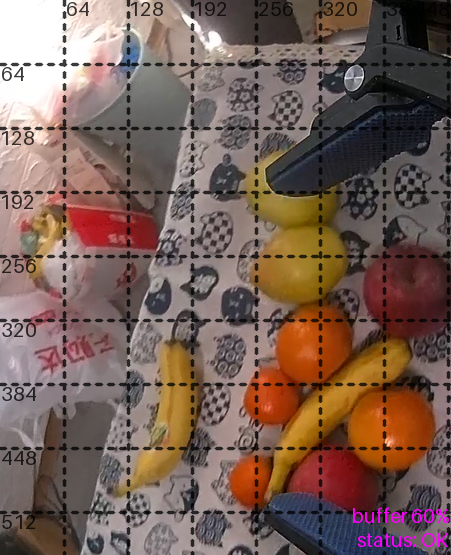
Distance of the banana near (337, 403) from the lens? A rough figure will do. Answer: Roughly 29cm.
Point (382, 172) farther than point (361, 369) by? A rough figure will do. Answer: 5cm behind.
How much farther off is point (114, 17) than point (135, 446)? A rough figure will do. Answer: I'd say 49cm.
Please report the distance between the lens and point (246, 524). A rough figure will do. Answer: Close to 32cm.
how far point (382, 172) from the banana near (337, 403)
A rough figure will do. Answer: 20cm or so.
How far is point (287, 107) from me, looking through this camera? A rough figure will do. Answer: I'd estimate 38cm.
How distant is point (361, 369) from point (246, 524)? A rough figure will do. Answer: That's roughly 18cm.
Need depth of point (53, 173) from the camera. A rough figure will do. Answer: The camera is 83cm from point (53, 173).
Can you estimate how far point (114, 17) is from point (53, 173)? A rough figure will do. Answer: They're about 48cm apart.
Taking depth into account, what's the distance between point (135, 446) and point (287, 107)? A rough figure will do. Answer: It's about 39cm.
